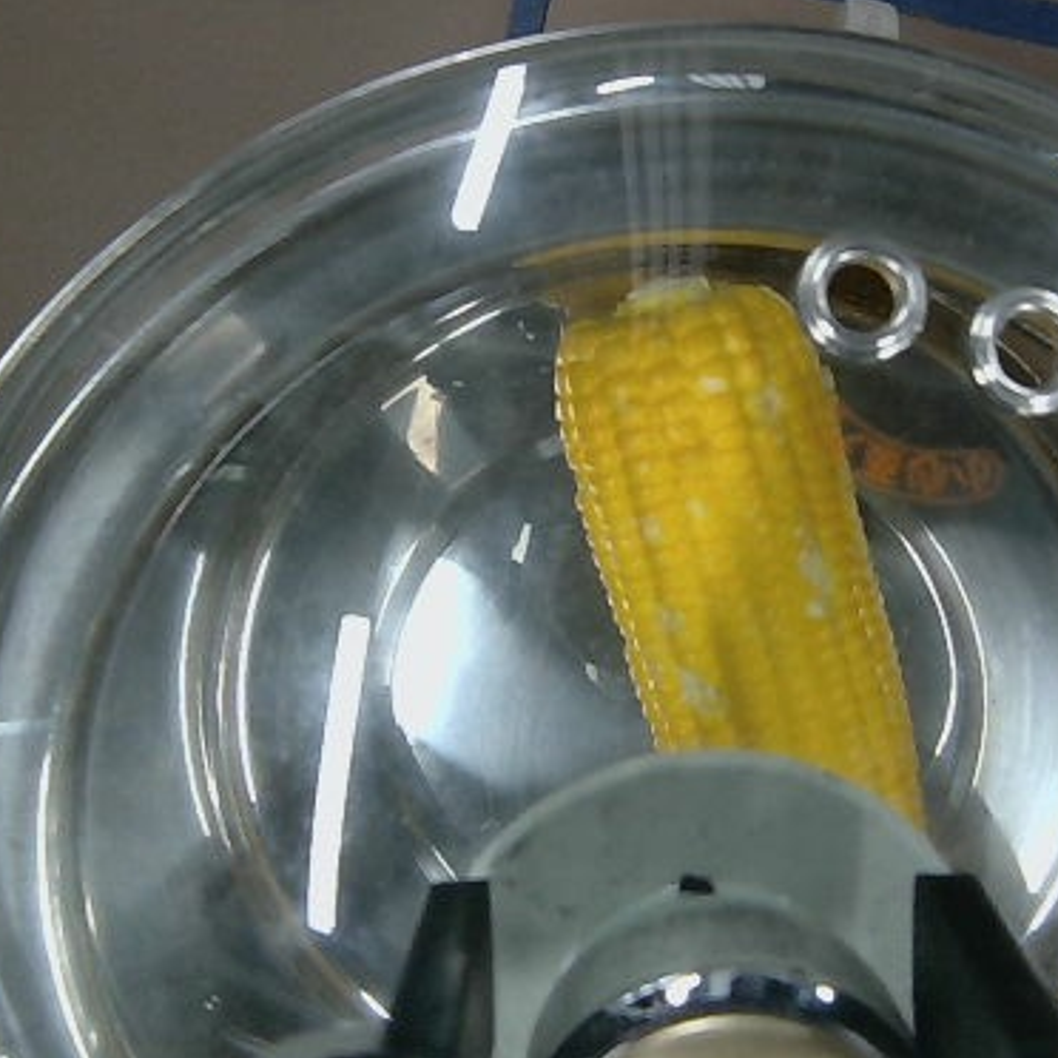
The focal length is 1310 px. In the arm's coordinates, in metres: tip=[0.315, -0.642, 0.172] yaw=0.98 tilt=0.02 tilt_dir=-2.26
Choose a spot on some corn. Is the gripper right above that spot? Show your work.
Corn: pixel (692, 393)
Spot straight below the gripper: (701, 957)
Offset right in the picture ≈ 0.002 m
Offset up in the picture ≈ 0.067 m
Picture right, in the arm's axes = (cos(yaw), sin(yaw)) = (cos(0.98), sin(0.98)) = (0.557, 0.830)
Picture up, in the arm's axes = (-sin(yaw), cos(yaw)) = (-0.830, 0.557)
Move = offset right × picture right + offset up × picture up = 0.002 × (0.557, 0.830) + 0.067 × (-0.830, 0.557) = (-0.054, 0.039) m
New position = tip + move = (0.315, -0.642) + (-0.054, 0.039) = (0.261, -0.603) m
Distance to move = √((-0.054)² + 0.039²) = 0.067 m
Lined up (within 0.02 m)? 0.067 ≥ 0.02, so no
